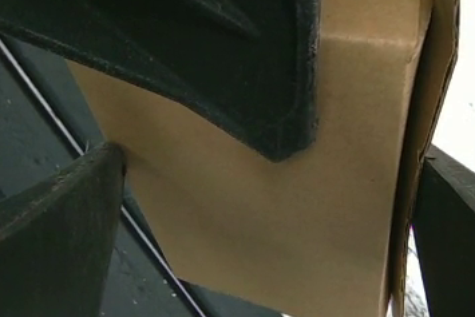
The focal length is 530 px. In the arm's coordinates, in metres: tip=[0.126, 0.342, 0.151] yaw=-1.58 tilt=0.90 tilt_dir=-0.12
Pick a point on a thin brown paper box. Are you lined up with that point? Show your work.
Thin brown paper box: at (300, 236)
Spot straight below the gripper: (263, 153)
Gap right in the picture ≈ 0.009 m
Gap up in the picture ≈ -0.024 m
Picture right, in the arm's axes = (cos(yaw), sin(yaw)) = (cos(-1.58), sin(-1.58)) = (-0.009, -1.000)
Picture up, in the arm's axes = (-sin(yaw), cos(yaw)) = (1.000, -0.009)
Move = gap right · picture right + gap up · picture up = 0.009 · (-0.009, -1.000) + (-0.024) · (1.000, -0.009) = (-0.024, -0.009) m
Target = tip + move = (0.126, 0.342) + (-0.024, -0.009) = (0.102, 0.333) m
Length of the move = √((-0.024)² + (-0.009)²) = 0.026 m
Lined up (within 0.02 m)? 0.026 ≥ 0.02, so no
